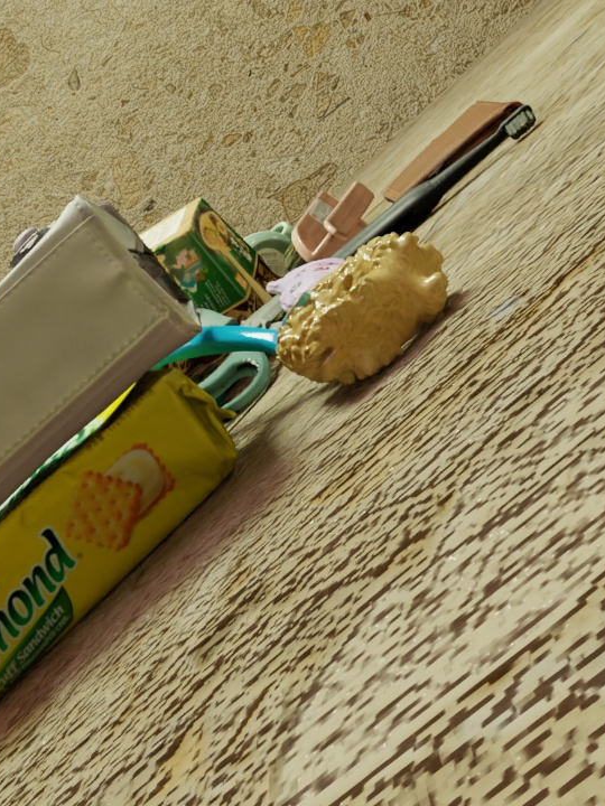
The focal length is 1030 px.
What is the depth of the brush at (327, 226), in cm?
92.3
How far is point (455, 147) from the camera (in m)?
0.84
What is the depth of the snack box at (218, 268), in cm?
83.2
